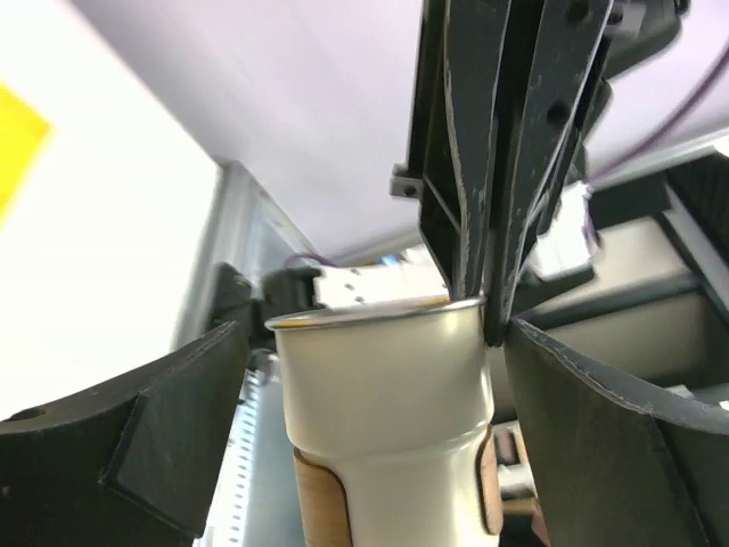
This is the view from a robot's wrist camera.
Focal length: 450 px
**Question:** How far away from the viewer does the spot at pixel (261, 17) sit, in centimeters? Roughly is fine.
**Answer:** 57

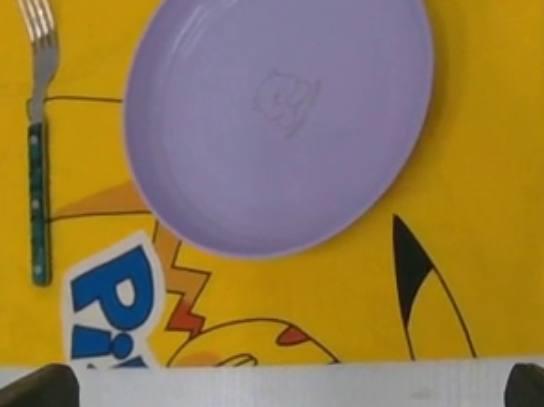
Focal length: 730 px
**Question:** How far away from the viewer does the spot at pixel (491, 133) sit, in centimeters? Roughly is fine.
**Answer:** 38

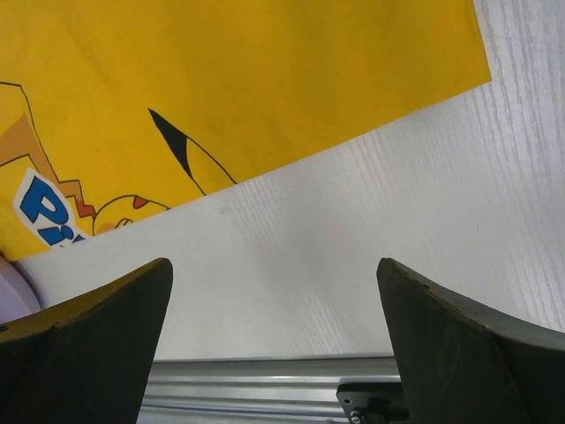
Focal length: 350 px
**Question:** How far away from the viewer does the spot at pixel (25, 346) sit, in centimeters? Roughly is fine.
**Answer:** 6

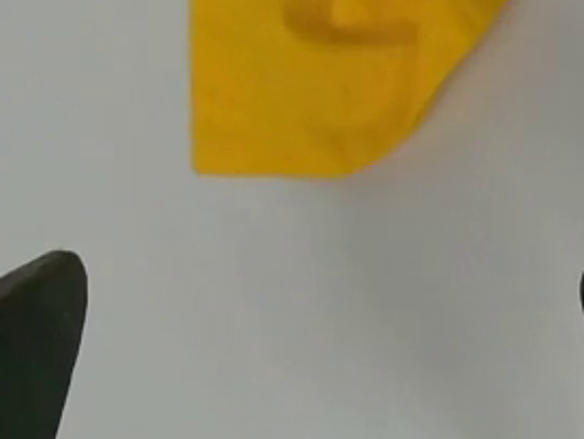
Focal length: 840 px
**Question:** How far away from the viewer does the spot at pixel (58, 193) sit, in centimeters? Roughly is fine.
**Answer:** 46

